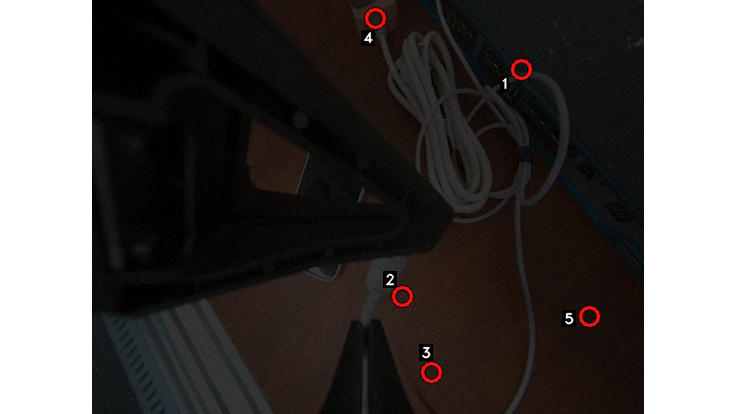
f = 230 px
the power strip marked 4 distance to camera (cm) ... 25.9
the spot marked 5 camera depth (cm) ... 19.4
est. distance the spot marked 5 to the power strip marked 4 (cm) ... 34.2
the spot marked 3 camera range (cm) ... 21.2
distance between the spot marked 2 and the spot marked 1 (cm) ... 21.8
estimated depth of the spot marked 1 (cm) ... 19.6
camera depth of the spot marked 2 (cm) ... 22.8
